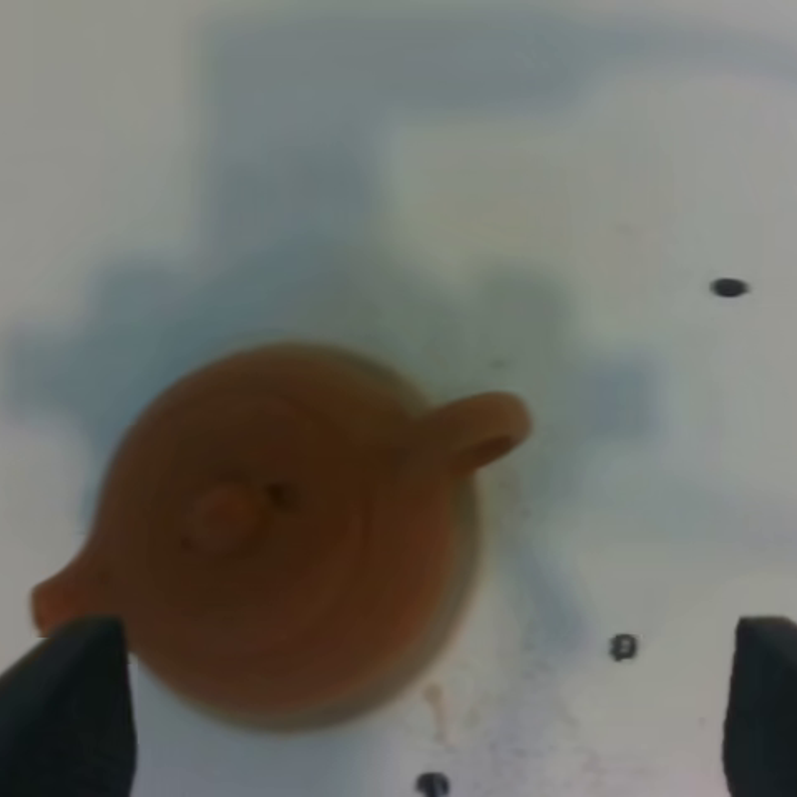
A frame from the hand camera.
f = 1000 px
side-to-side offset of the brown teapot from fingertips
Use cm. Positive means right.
-3.4

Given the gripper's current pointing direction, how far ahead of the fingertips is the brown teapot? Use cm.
9.6

